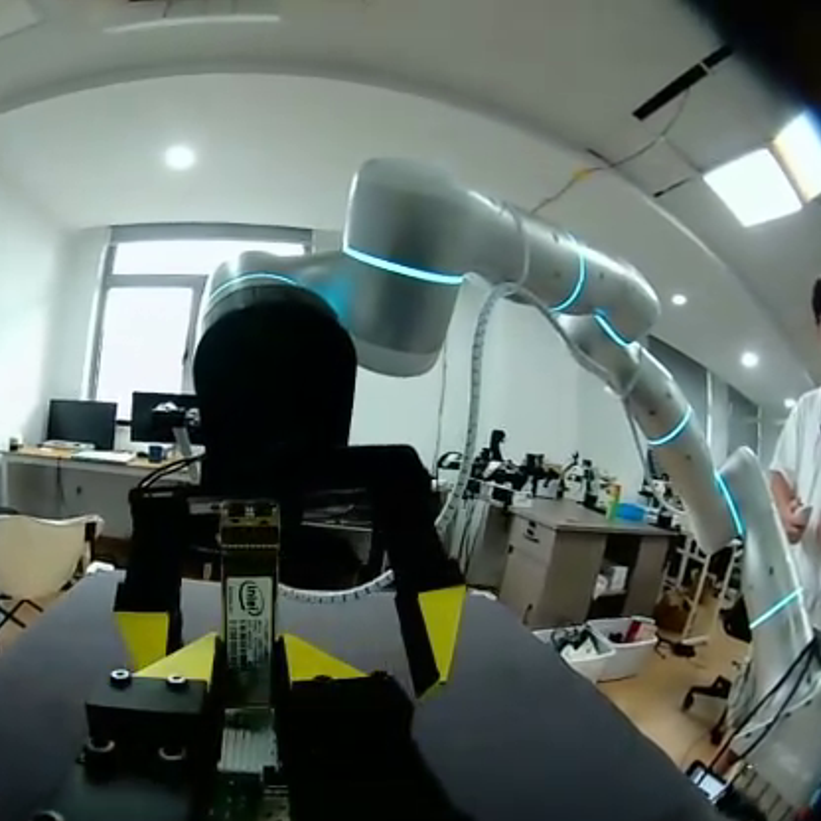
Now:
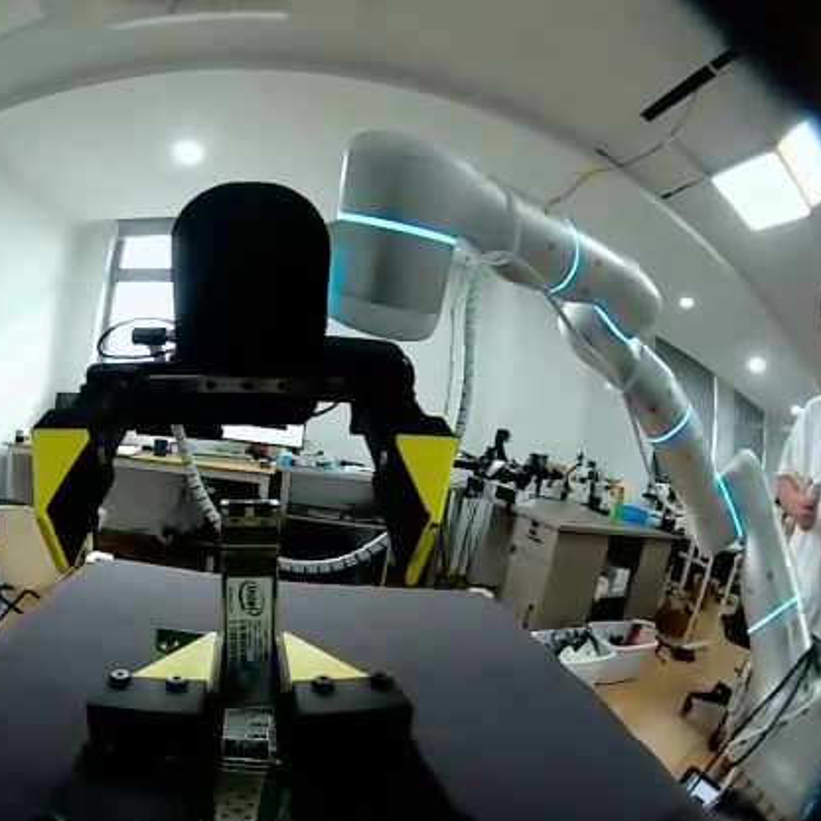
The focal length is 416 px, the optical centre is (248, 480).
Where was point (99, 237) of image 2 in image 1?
[91, 243]
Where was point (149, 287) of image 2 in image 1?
[141, 293]
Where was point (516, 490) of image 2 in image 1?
[512, 490]
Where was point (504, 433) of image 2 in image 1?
[499, 434]
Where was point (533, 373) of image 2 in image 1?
[527, 374]
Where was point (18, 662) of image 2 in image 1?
[21, 672]
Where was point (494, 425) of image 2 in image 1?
[488, 426]
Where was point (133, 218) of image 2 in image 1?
[125, 223]
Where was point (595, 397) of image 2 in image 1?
[587, 396]
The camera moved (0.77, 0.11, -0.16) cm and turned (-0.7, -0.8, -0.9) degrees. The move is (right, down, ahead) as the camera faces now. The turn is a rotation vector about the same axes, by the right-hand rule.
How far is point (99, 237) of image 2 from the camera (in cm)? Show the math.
Same point in image 1: (91, 243)
Lens distortion: too large to triangulate
Depth by eye ≈ 295.4 cm
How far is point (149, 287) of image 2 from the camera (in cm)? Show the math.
Same point in image 1: (141, 293)
Lens distortion: too large to triangulate
Depth by eye ≈ 305.6 cm
